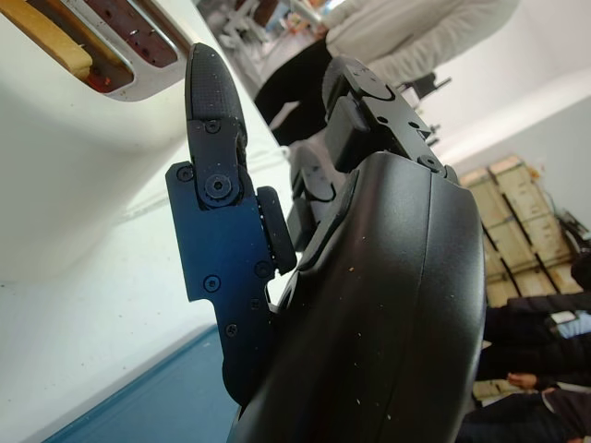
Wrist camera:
Query: camera to the spot at column 233, row 211 distance pls
Measure in inches. Return JSON.
Result: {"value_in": 3.0}
Query: I'm trying to figure out if the spot at column 106, row 181 or the spot at column 192, row 182 is closer to the camera. Which? Return JSON.
Result: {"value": "spot at column 192, row 182"}
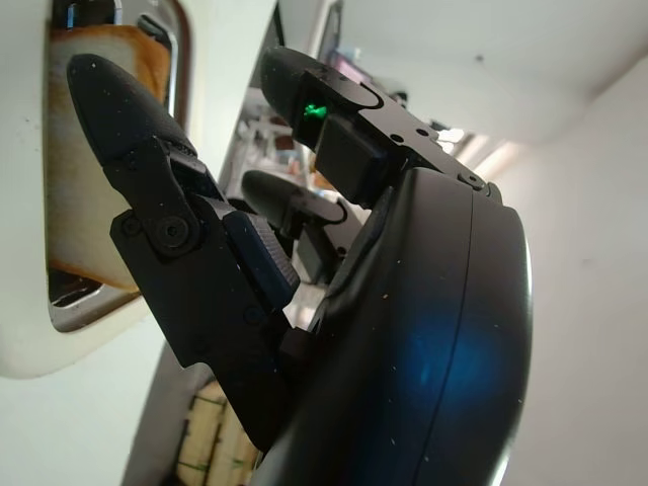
Query: camera to the spot at column 242, row 318 distance pls
Measure in inches. Return JSON.
Result: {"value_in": 2.8}
Query: I'm trying to figure out if the spot at column 21, row 309 or the spot at column 214, row 348 is closer to the camera. Which? Return JSON.
Result: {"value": "spot at column 214, row 348"}
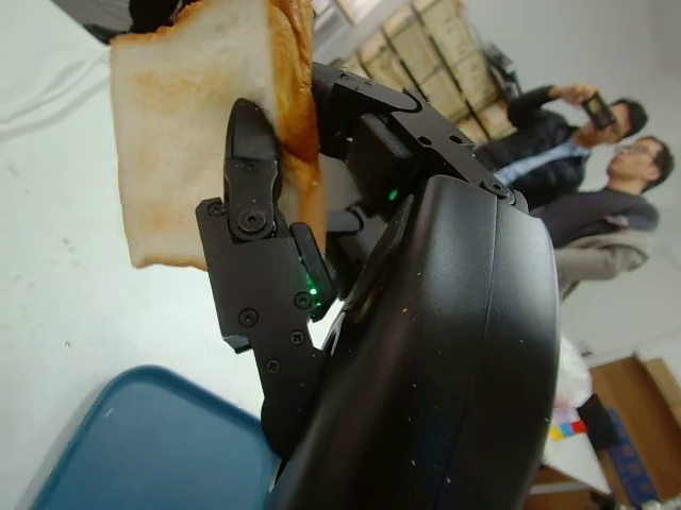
Query: camera to the spot at column 540, row 58 distance pls
Measure in inches. Return JSON.
Result: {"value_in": 92.6}
Query: I'm trying to figure out if the spot at column 463, row 94 or the spot at column 16, row 160 is closer to the camera. Which? Return JSON.
Result: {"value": "spot at column 16, row 160"}
